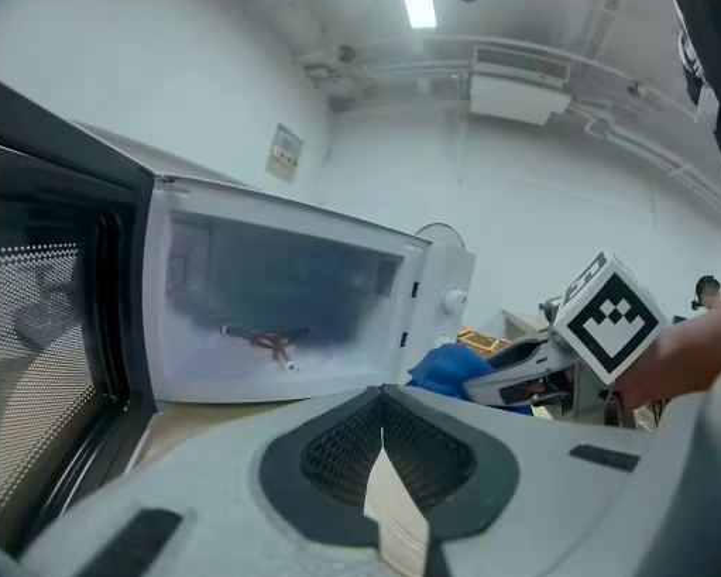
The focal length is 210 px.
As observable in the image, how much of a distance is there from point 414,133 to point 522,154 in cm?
128.1

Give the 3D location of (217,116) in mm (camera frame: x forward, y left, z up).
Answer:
(1286, 1192, 1395)

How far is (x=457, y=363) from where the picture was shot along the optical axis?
21.3 centimetres

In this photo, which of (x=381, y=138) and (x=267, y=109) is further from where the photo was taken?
(x=381, y=138)

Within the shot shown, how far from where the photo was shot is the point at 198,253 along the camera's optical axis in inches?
13.58

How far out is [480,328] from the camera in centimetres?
200.7

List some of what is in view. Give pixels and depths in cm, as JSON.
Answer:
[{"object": "cloth", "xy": [449, 368], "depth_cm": 21.2}]

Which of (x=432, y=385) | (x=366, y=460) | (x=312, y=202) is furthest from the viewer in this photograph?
(x=312, y=202)

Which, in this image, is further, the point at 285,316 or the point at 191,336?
the point at 285,316

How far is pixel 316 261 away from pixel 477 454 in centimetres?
46.4

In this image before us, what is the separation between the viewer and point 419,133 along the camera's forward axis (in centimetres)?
214.3

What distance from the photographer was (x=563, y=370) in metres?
0.130

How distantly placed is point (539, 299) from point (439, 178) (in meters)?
1.679

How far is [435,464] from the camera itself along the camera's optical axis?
6.6 centimetres

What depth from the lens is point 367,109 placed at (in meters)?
2.362

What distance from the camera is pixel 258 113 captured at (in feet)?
5.233

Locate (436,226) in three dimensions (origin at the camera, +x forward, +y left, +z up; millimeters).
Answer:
(1778, -672, 551)

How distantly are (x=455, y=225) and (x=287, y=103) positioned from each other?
224.9 cm
